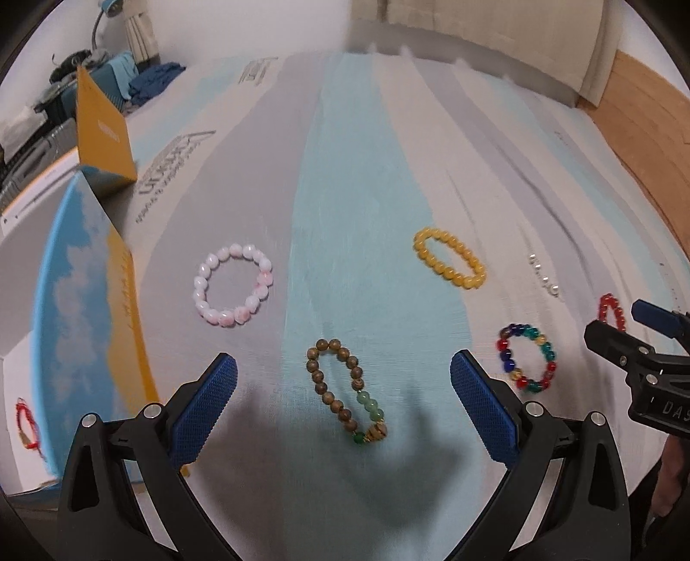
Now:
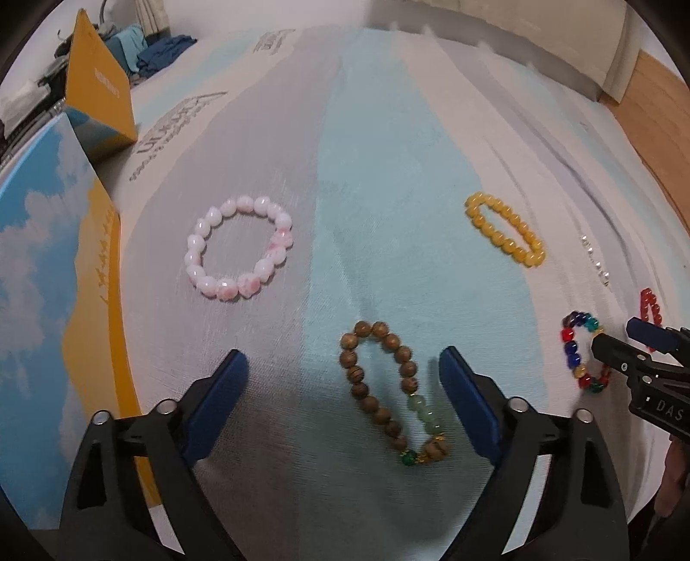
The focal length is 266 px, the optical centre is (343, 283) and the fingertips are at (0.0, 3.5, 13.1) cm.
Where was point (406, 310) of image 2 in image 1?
[356, 330]
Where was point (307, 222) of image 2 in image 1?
[283, 264]
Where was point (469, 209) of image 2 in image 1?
[416, 243]
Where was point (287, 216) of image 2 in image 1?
[268, 261]
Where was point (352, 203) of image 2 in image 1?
[318, 247]
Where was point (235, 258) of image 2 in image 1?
[231, 294]
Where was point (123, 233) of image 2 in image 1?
[137, 270]
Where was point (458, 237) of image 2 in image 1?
[404, 269]
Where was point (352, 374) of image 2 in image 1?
[314, 376]
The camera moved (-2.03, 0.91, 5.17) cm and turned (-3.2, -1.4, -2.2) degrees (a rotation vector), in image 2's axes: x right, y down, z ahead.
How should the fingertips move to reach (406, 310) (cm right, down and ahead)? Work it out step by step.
In image 1: (356, 330)
Lens distortion: small
With the camera's turn undone = (356, 330) rotated by (3.2, 1.4, 2.2) degrees = (361, 315)
Disparity in x = 361 - 406 = -45 px
Pixels from centre = 361 - 343 = 18 px
Depth = (focal length * move right - pixels from centre * move ahead) / disparity = (266 * (-2.03) - 18 * 5.17) / (-45) = (-539.98 - 93.06) / (-45) = -633.04 / (-45) = 14.1 cm
Right of the camera = (x - centre x) * depth / focal length = (406 - 343) * 14.1 / 266 = 3.3 cm
Down from the camera = (y - centre y) * depth / focal length = (310 - 283) * 14.1 / 266 = 1.4 cm
Offset = (right, down, depth) - fingertips = (3.3, 1.4, 14.1) - (0.0, 3.5, 13.1) = (3.3, -2.1, 1.0) cm
If I closed now, would that point be between the fingertips? no
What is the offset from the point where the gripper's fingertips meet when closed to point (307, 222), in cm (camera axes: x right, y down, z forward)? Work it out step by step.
In image 1: (283, 264)
Lens distortion: small
With the camera's turn undone = (283, 264) rotated by (3.2, 1.4, 2.2) degrees = (291, 247)
Disparity in y = 247 - 222 = 25 px
Pixels from centre = 247 - 283 = -36 px
Depth = (focal length * move down - pixels from centre * move ahead) / disparity = (266 * 0.91 - (-36) * 5.17) / 25 = (242.06 - (-186.12)) / 25 = 428.18 / 25 = 17.1 cm
Right of the camera = (x - centre x) * depth / focal length = (307 - 343) * 17.1 / 266 = -2.3 cm
Down from the camera = (y - centre y) * depth / focal length = (222 - 283) * 17.1 / 266 = -3.9 cm
Offset = (right, down, depth) - fingertips = (-2.3, -3.9, 17.1) - (0.0, 3.5, 13.1) = (-2.3, -7.4, 4.0) cm
If I closed now, would that point be between the fingertips? no
